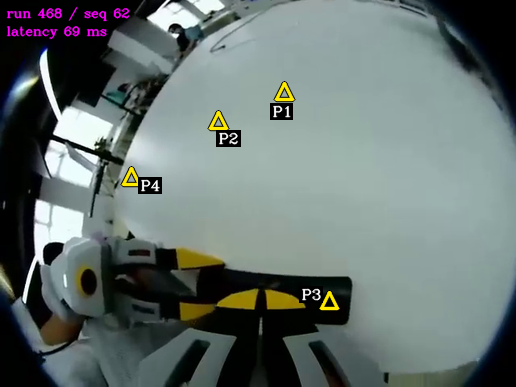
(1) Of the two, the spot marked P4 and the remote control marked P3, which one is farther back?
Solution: The spot marked P4
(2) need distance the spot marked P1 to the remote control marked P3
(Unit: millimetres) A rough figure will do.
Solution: Approximately 236 mm
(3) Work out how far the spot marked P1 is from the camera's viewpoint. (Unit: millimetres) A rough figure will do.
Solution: Approximately 185 mm
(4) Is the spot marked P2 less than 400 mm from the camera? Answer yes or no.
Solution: Yes
